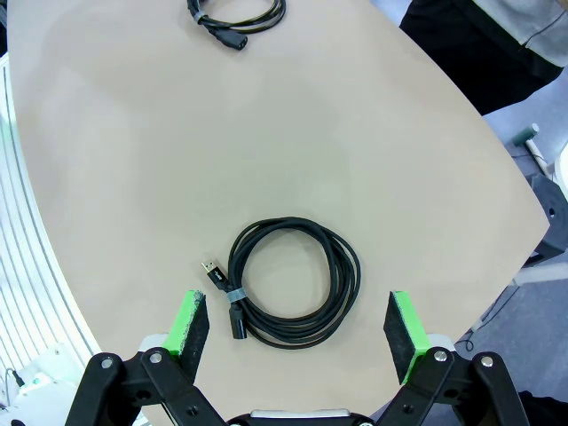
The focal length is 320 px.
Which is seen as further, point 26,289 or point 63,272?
point 26,289

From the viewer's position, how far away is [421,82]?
0.405 metres

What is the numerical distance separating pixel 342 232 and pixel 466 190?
0.182 meters

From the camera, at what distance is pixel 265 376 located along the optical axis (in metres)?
0.315

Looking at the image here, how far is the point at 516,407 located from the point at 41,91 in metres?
0.618

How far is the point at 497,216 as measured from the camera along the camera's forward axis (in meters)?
0.367

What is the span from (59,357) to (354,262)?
505 millimetres

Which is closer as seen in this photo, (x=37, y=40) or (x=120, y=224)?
(x=120, y=224)

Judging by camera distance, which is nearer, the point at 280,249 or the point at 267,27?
the point at 280,249

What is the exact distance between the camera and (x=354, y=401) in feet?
1.021

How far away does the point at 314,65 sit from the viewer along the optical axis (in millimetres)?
401

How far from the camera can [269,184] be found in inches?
14.20

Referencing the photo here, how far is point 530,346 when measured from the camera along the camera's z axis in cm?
114.4

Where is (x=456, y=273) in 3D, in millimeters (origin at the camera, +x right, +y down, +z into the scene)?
(209, 65, 348)

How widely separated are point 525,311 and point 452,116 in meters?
1.342

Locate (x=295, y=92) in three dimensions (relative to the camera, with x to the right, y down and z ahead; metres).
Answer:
(0.013, -0.163, 0.389)

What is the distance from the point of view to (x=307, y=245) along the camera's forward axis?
34.8 cm

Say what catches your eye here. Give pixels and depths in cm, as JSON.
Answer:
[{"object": "coil", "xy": [297, 276], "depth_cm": 34.0}]
